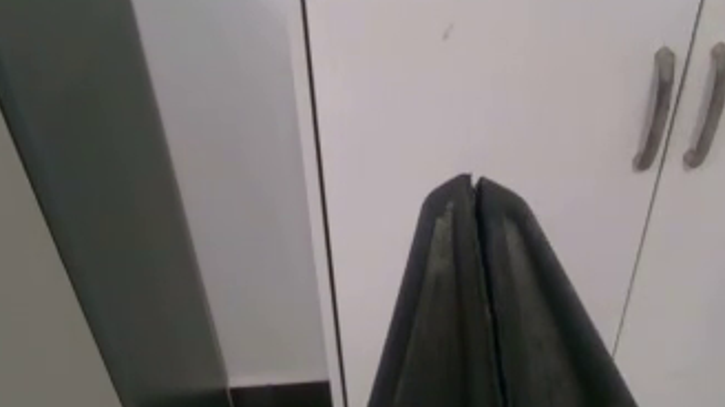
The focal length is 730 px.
<question>At what distance from the camera does point column 463, row 127 appear in centimetres? Format: JSON</question>
<answer>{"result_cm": 48.6}</answer>
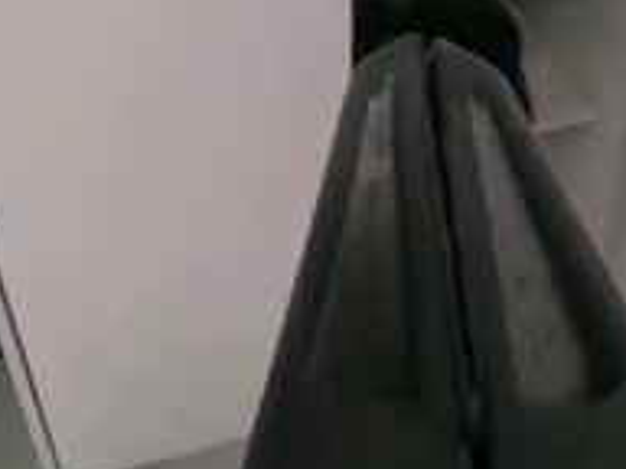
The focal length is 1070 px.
<question>At what distance from the camera does point column 187, row 372 appear in centimetres? Format: JSON</question>
<answer>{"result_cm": 85.0}</answer>
